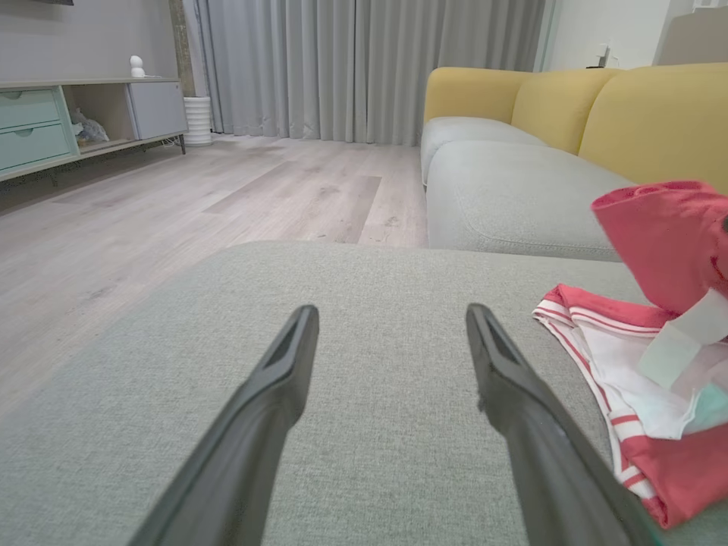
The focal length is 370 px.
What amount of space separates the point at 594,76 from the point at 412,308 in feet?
5.59

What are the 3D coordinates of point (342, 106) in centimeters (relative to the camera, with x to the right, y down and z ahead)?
(-19.7, -156.0, 355.1)

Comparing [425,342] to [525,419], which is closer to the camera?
[525,419]

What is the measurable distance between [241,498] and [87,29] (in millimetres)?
3064

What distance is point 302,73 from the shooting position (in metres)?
3.47

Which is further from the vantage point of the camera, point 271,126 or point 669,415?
point 271,126

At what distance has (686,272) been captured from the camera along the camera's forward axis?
7.57 inches

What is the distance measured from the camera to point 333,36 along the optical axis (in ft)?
10.85

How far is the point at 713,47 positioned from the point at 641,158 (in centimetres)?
59.1

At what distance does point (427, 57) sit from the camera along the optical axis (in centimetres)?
329.0

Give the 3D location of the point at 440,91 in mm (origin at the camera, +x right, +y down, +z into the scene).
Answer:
(543, -1280, 2617)

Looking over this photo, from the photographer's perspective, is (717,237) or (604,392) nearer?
(717,237)

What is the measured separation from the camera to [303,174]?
7.895 ft

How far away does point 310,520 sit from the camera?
0.17 meters

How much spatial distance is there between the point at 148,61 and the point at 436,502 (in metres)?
3.40

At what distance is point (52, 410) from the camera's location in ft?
0.81

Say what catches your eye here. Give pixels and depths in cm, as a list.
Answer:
- low cabinet (20, 130): 160.8 cm
- garment (710, 454): 17.3 cm

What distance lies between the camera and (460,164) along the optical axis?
3.567ft
